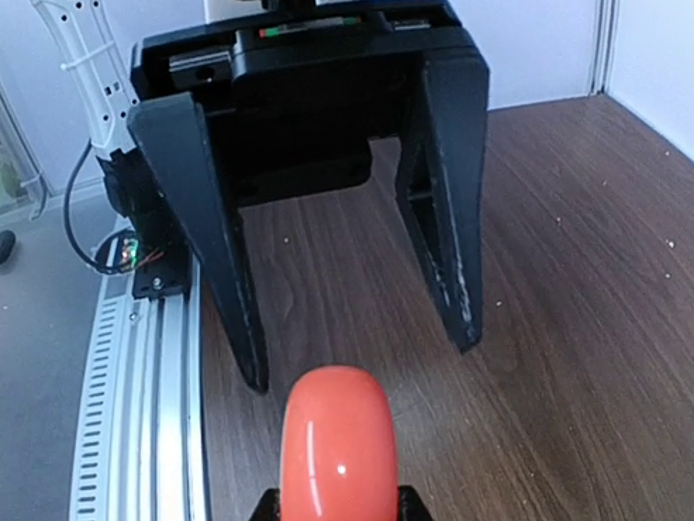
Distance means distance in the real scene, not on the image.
Operator: For the log: distance between pixel [341, 75] and pixel [223, 438]?
Robot: Straight line: 13.0 inches.
Operator: Camera distance of pixel [223, 438]?
Robot: About 14.6 inches.
Operator: Tell me if pixel [145, 302] is beyond 33 inches from the camera. Return a boolean.
Robot: False
Operator: What's the depth of pixel [383, 427] in this frame?
Robot: The camera is 3.2 inches from pixel [383, 427].
Operator: If I drew a straight line from pixel [145, 302] to pixel [383, 427], how long would it be?
Robot: About 18.5 inches apart.
Operator: Pixel [95, 327] — depth?
Robot: Somewhere near 18.6 inches.
